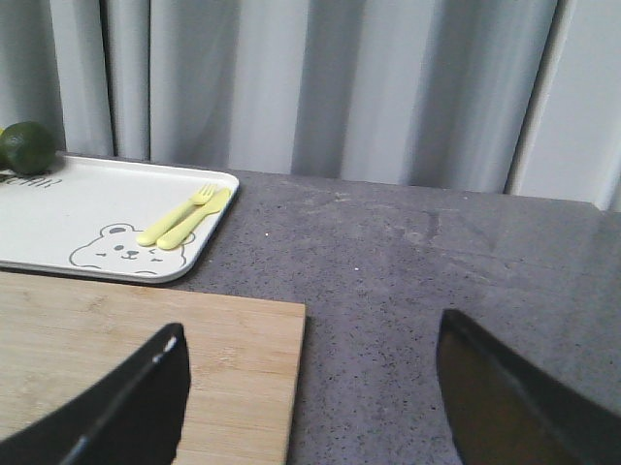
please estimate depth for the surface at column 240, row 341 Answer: Estimated at 37cm.
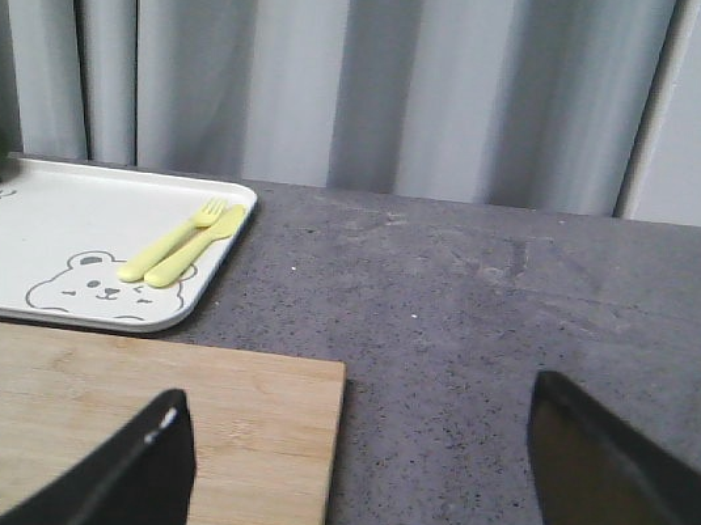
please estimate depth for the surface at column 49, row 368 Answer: Estimated at 39cm.
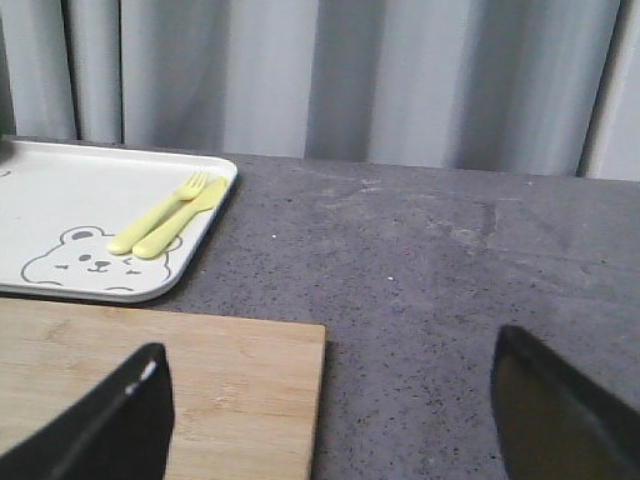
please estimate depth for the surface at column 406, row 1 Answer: Estimated at 66cm.
